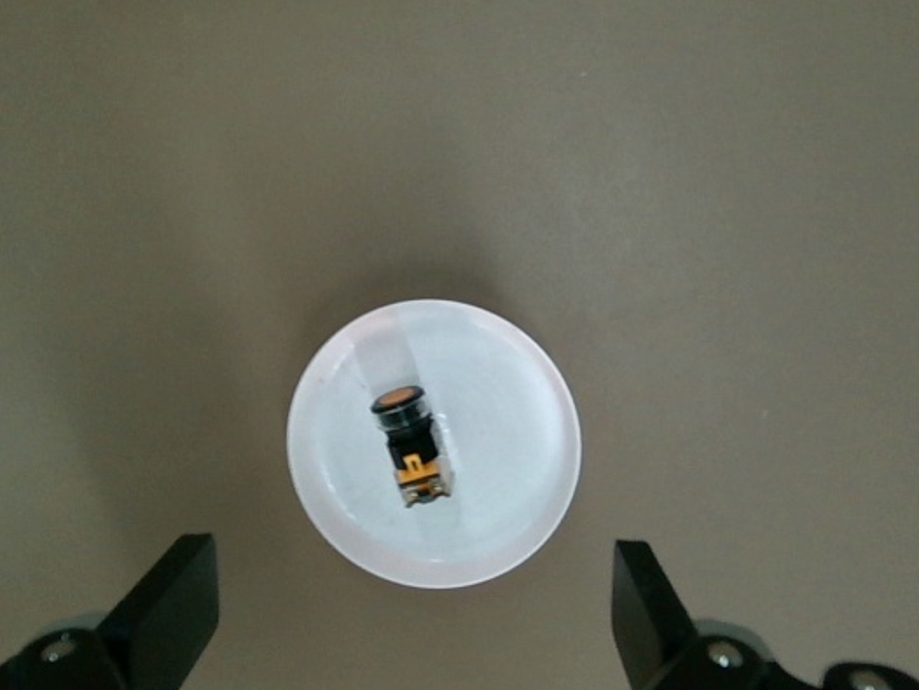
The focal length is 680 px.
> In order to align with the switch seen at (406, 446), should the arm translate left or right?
Left.
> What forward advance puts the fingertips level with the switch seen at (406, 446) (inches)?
~9.4 inches.
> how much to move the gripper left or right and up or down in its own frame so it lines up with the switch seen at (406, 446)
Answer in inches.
Left 0.9 inches and down 2.0 inches.
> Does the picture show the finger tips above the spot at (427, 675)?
Yes.
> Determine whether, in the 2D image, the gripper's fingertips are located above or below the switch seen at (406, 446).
Below.
